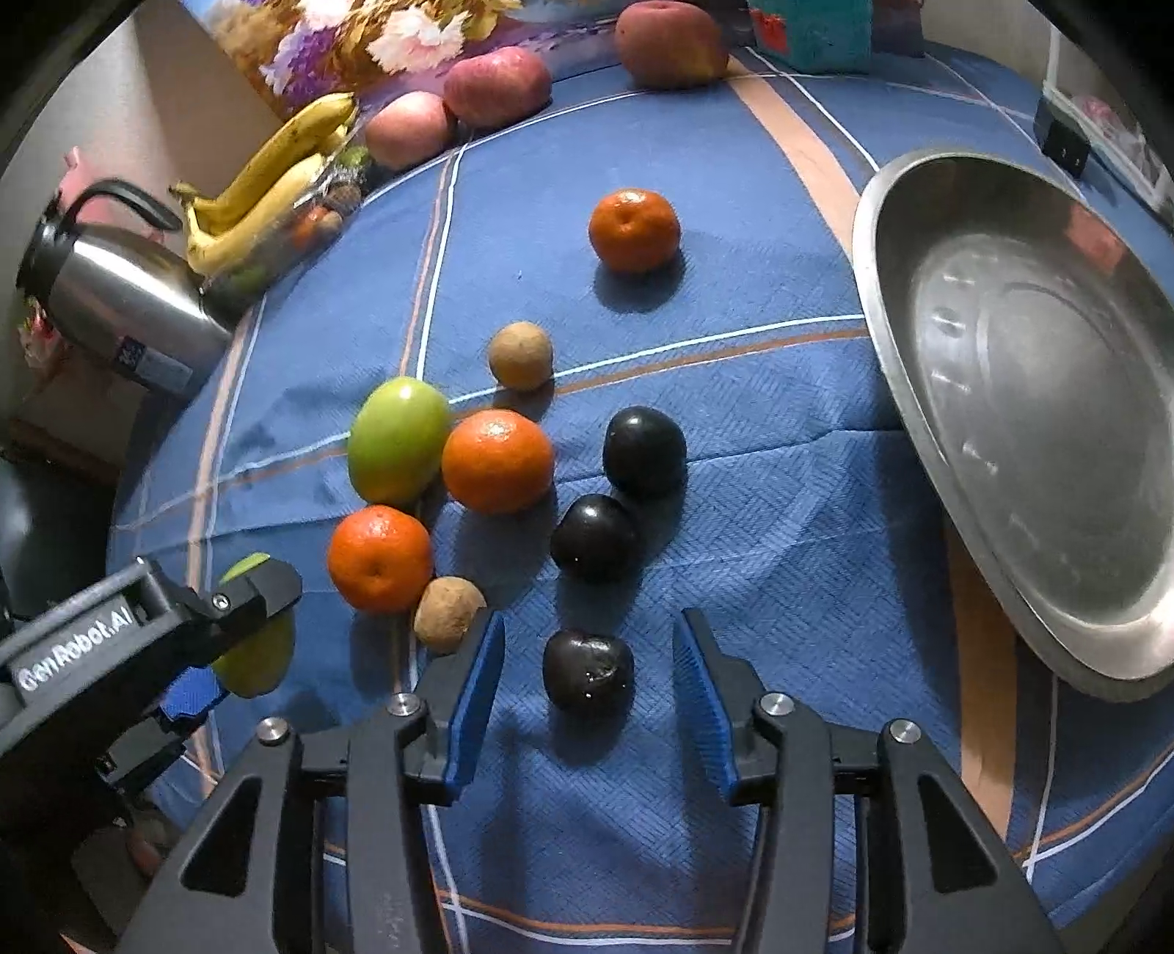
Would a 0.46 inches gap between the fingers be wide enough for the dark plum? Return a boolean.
false

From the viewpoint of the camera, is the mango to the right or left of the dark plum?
left

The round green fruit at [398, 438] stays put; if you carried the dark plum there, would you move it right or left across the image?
left

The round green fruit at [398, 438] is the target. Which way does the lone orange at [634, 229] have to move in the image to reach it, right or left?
left

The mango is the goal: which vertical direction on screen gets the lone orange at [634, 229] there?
down

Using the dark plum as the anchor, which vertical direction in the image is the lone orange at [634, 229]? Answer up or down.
up

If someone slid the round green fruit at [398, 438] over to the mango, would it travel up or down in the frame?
down

